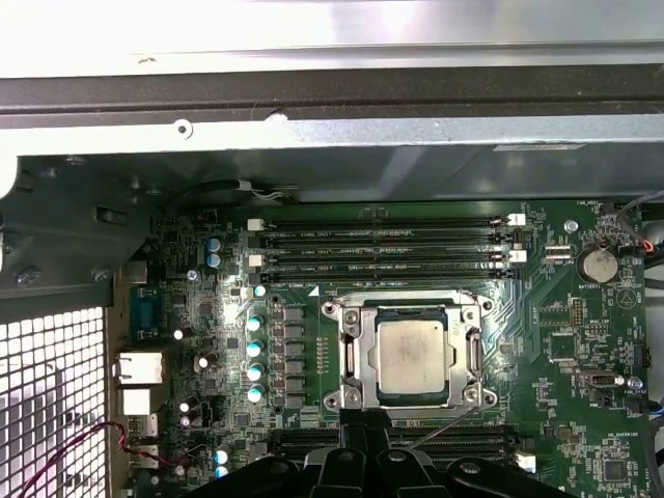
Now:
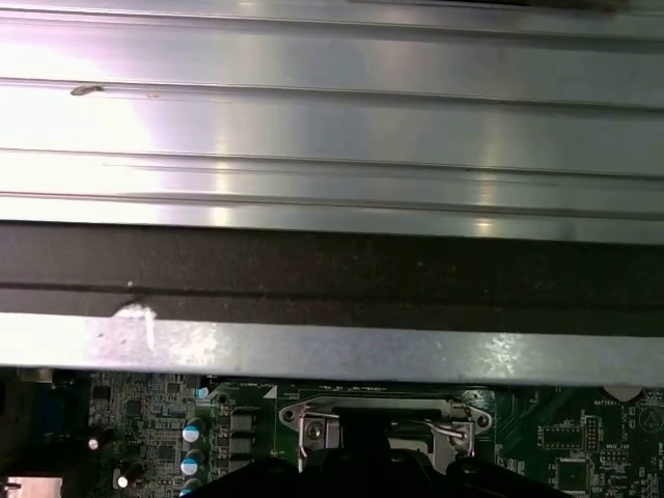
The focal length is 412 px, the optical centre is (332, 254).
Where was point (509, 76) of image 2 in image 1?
[497, 24]
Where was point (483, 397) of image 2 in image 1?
[487, 285]
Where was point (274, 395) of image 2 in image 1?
[317, 293]
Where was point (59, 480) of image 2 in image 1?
[159, 355]
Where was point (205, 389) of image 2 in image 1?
[262, 288]
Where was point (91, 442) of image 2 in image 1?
[176, 333]
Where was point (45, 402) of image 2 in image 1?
[138, 304]
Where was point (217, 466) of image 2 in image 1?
[274, 352]
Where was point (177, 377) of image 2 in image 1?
[238, 283]
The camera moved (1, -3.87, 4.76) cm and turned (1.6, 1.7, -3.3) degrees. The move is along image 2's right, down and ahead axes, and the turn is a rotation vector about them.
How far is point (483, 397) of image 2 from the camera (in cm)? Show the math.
In image 1: (487, 285)
Lens distortion: small
Without the rotation = (487, 285) rotated by (-1.6, -1.7, 3.3) degrees = (471, 305)
Parallax in y = 305 - 397 = -92 px
Pixels from centre = 305 - 254 = 51 px
Depth = (focal length * move down - pixels from centre * move ahead) / parallax = (412 * (-3.87) - 51 * 4.76) / (-92) = (-1594.44 - 242.76) / (-92) = -1837.2 / (-92) = 20.0 cm
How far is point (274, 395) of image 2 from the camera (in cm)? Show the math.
In image 1: (317, 293)
Lens distortion: small
Without the rotation = (317, 293) rotated by (-1.6, -1.7, 3.3) degrees = (302, 303)
Parallax in y = 303 - 395 = -92 px
Pixels from centre = 303 - 254 = 49 px
Depth = (focal length * move down - pixels from centre * move ahead) / parallax = (412 * (-3.87) - 49 * 4.76) / (-92) = (-1594.44 - 233.24) / (-92) = -1827.68 / (-92) = 19.9 cm
